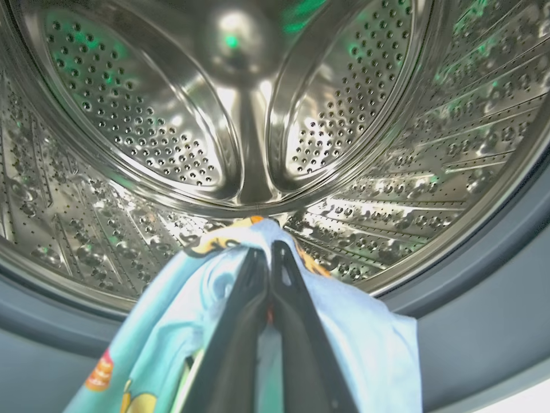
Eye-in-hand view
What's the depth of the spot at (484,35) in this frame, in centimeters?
26.8 cm
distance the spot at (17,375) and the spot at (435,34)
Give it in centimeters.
45.5 cm
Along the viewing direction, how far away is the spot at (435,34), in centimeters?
32.0 cm
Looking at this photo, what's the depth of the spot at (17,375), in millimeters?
121 mm
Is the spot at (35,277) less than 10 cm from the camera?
no
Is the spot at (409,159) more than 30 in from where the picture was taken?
no
